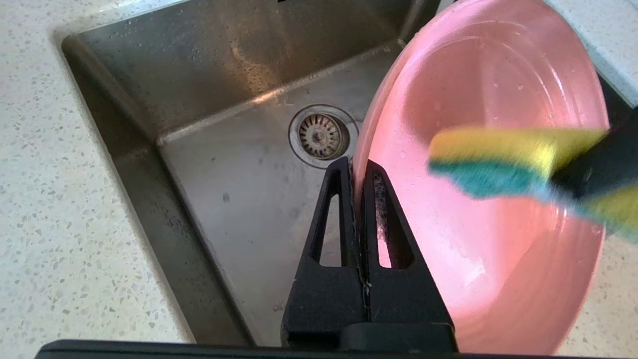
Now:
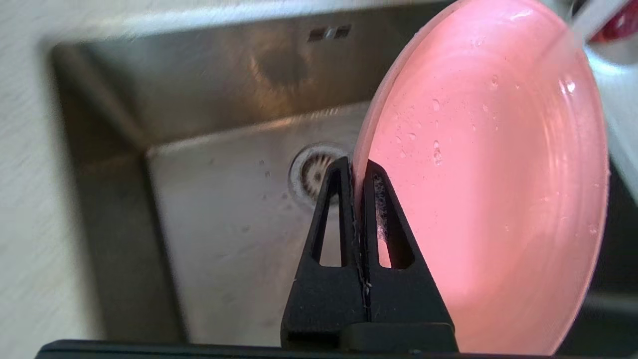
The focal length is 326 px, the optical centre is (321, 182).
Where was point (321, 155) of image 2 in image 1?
[314, 117]
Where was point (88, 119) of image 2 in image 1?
[103, 104]
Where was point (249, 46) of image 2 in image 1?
[226, 16]
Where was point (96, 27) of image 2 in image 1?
[95, 16]
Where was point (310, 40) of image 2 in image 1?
[278, 1]
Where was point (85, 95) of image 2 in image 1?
[96, 85]
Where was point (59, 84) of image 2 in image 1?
[74, 70]
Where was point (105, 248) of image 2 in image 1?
[140, 199]
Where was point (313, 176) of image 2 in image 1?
[311, 136]
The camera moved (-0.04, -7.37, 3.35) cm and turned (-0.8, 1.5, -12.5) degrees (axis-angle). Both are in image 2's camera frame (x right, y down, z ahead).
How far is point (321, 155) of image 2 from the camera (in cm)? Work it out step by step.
In image 1: (314, 117)
Lens distortion: small
With the camera's turn undone = (314, 117) rotated by (0.8, -1.5, 12.5) degrees = (320, 111)
Disparity in y = 111 - 155 = -44 px
Pixels from centre = 111 - 182 = -71 px
Depth = (focal length × move down - pixels from centre × move ahead) / disparity = (326 × (-7.37) - (-71) × 3.35) / (-44) = (-2402.62 - (-237.85)) / (-44) = -2164.77 / (-44) = 49.2 cm
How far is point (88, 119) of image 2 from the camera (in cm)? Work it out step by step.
In image 1: (103, 104)
Lens distortion: small
With the camera's turn undone = (103, 104) rotated by (0.8, -1.5, 12.5) degrees = (113, 50)
Disparity in y = 50 - 119 = -69 px
Pixels from centre = 50 - 182 = -132 px
Depth = (focal length × move down - pixels from centre × move ahead) / disparity = (326 × (-7.37) - (-132) × 3.35) / (-69) = (-2402.62 - (-442.2)) / (-69) = -1960.42 / (-69) = 28.4 cm
